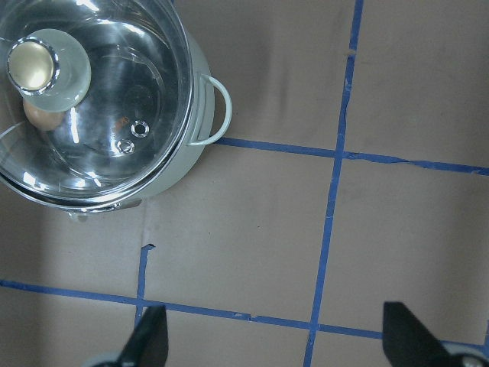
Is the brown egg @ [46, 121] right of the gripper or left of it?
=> left
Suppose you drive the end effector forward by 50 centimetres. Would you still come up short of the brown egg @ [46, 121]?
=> no
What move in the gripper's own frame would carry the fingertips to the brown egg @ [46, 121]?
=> left by 24.3 centimetres; up by 10.1 centimetres; forward by 26.2 centimetres
